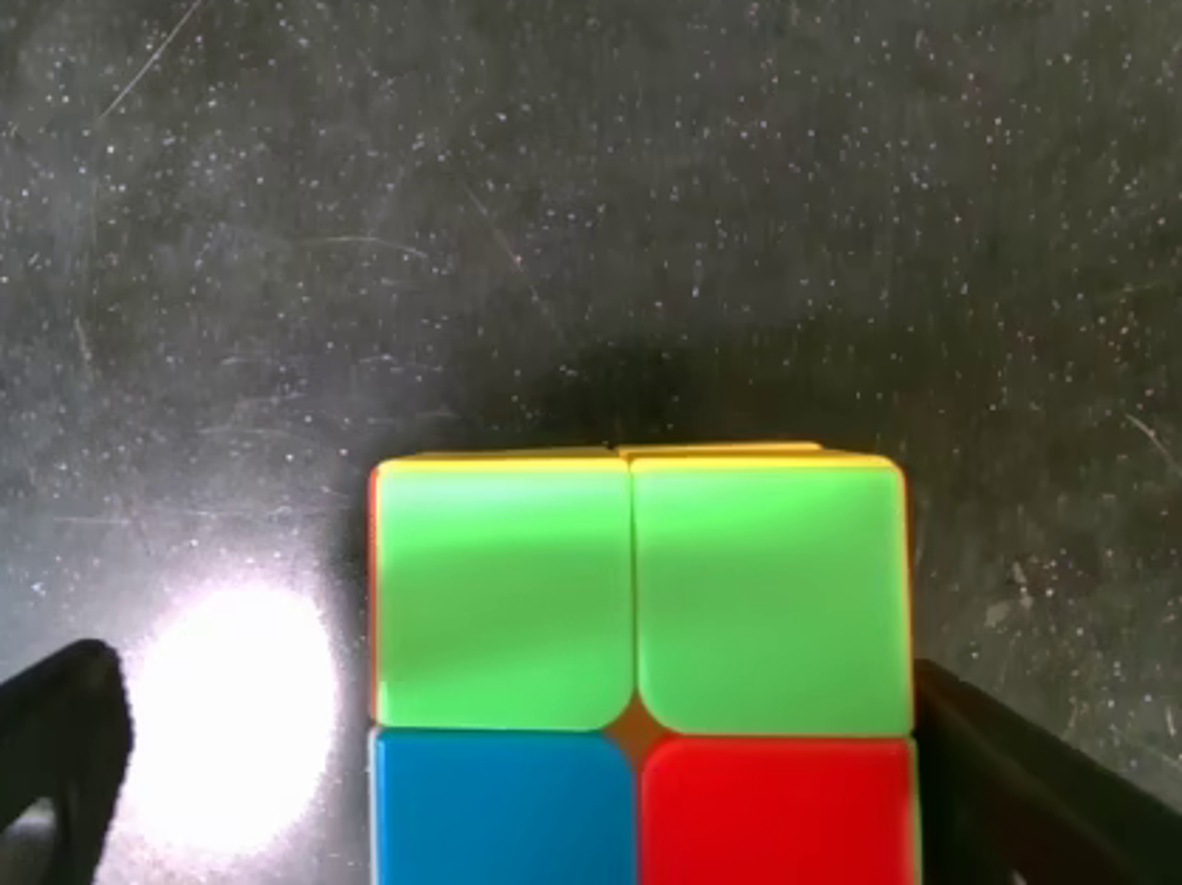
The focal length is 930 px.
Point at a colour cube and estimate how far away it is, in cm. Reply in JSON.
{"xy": [640, 699], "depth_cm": 8.4}
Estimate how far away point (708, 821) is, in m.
0.083
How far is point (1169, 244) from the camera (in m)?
0.130
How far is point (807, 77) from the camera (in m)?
0.136
